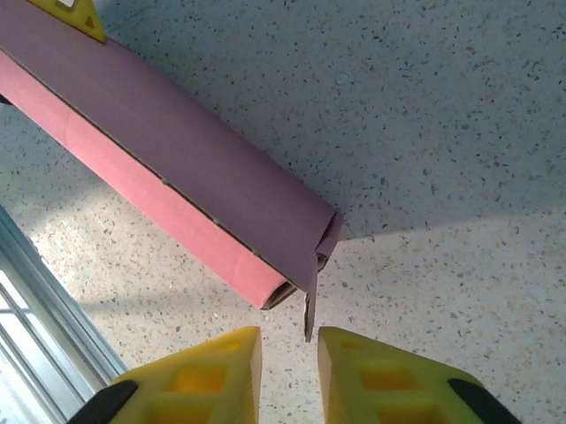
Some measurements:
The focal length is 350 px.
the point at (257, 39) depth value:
240 mm.
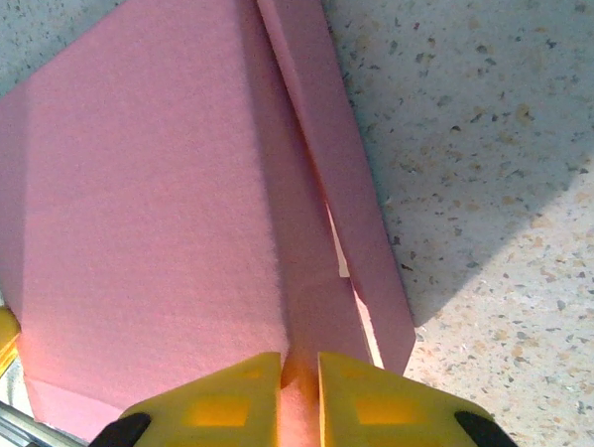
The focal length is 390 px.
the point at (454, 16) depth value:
98 mm.
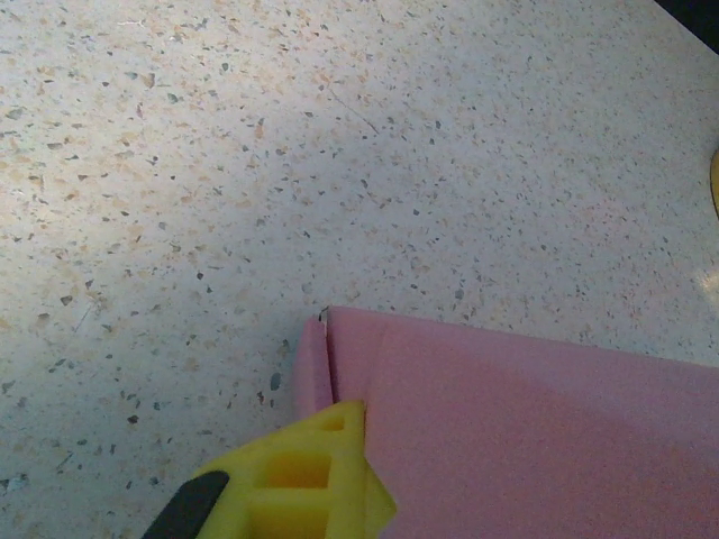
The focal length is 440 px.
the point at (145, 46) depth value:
156 mm.
